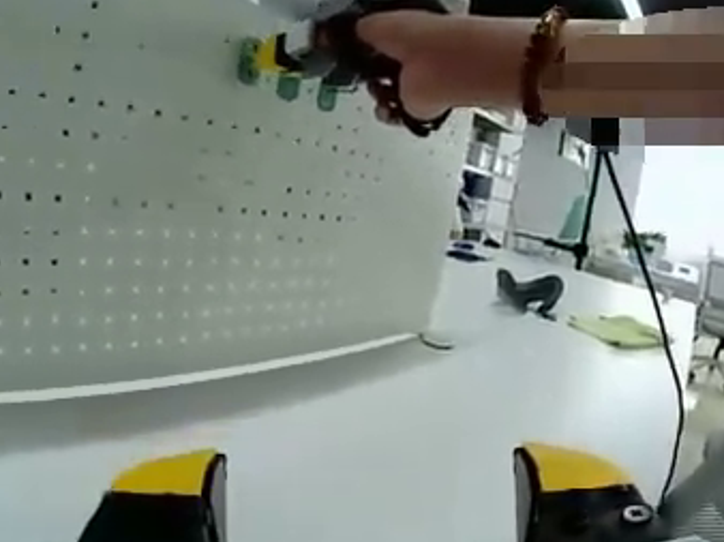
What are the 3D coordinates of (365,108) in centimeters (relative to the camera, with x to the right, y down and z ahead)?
(0.4, -18.7, 49.9)

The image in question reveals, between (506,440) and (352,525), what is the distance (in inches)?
8.55

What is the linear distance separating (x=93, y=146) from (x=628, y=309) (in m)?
1.407

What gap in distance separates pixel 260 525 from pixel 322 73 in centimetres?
32.7

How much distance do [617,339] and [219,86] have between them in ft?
2.890

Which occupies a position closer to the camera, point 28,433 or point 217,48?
point 28,433

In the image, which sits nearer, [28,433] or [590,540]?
[590,540]

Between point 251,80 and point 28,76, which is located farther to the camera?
point 251,80

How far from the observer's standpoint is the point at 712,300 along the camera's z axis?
289.3cm

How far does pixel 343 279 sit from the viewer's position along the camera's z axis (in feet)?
1.825

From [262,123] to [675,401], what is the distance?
70.2 cm

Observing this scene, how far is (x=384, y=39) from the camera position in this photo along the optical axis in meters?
0.263

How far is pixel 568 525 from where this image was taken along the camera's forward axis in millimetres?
73

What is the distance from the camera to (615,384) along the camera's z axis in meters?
0.624

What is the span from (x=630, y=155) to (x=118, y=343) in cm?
586.2

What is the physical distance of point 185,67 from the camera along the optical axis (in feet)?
1.109

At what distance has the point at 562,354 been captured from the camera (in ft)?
2.408

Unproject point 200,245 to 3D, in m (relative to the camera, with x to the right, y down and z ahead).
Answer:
(-0.151, -0.023, 0.403)

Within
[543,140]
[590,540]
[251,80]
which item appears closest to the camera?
[590,540]

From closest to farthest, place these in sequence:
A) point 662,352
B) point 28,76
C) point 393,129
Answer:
point 28,76
point 393,129
point 662,352

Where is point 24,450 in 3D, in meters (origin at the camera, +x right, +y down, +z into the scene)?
(-0.252, 0.140, 0.251)

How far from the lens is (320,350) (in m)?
0.562

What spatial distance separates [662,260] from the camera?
127.30 inches
